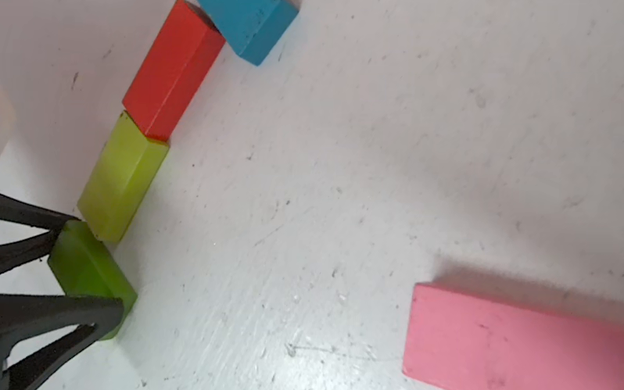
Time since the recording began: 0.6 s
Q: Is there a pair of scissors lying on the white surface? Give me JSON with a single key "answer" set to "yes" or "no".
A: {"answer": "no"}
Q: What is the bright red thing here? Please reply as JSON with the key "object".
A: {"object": "rectangular block"}
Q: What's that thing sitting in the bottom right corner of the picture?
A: It's a pink rectangular block.
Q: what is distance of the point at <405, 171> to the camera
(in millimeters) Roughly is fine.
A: 197mm
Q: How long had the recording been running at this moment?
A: 0.6 seconds
